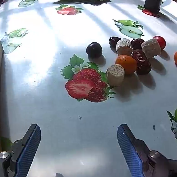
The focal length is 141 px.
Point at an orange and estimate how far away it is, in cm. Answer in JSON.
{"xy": [126, 64], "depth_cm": 18.9}
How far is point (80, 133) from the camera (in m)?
0.158
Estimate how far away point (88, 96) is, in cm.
18.8
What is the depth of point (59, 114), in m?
0.172
